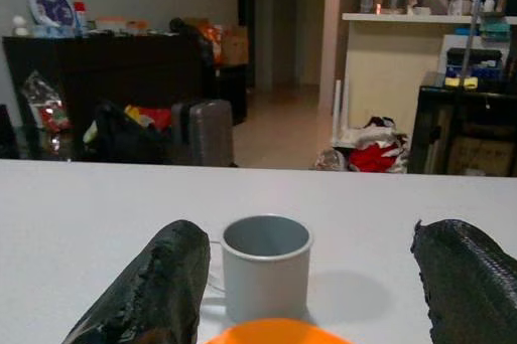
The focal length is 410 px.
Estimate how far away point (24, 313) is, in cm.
37.1
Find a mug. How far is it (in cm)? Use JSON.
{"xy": [265, 265], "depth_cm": 32.7}
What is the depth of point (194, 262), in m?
0.085
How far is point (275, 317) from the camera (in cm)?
35.3
